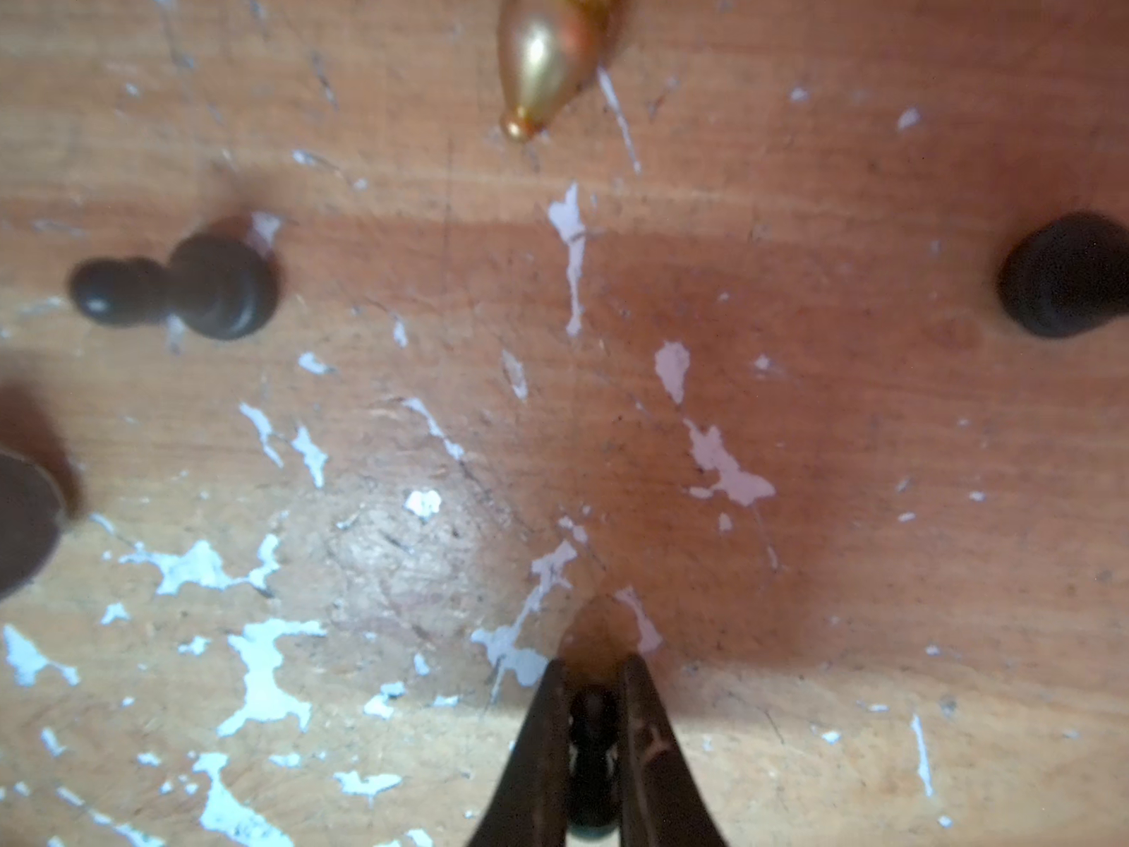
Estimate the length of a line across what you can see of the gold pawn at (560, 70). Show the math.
True size ≈ 1.3 cm
Edges: (499, 70), (595, 70)
Size in pixels = 595 - 499 = 96 px
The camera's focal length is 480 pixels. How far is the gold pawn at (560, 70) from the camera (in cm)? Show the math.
Distance = focal length * true size / size in pixels = 480 * 1.3 / 96 = 6.5 cm
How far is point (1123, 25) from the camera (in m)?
0.069
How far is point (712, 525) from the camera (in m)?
0.090
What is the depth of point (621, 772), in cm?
8.1
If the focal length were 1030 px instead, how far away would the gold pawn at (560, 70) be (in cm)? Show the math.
Distance = focal length * true size / size in pixels = 1030 * 1.3 / 96 = 13.9 cm
